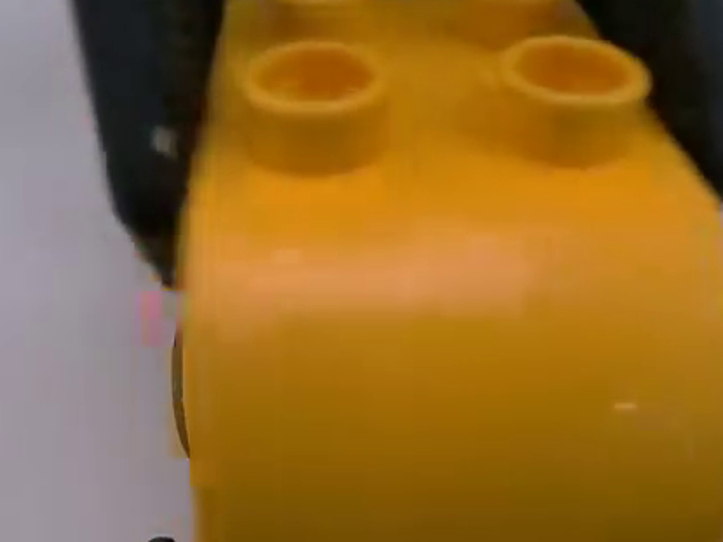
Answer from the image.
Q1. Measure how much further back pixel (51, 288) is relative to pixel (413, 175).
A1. Pixel (51, 288) is farther by 4.1 inches.

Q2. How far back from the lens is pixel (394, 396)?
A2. Maybe 1.5 inches.

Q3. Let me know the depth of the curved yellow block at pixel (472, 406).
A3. The camera is 1.5 inches from the curved yellow block at pixel (472, 406).

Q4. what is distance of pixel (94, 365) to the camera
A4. Looks like 5.2 inches.

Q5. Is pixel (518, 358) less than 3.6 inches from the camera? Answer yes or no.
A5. Yes

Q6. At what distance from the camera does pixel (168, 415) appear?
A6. Roughly 4.8 inches.

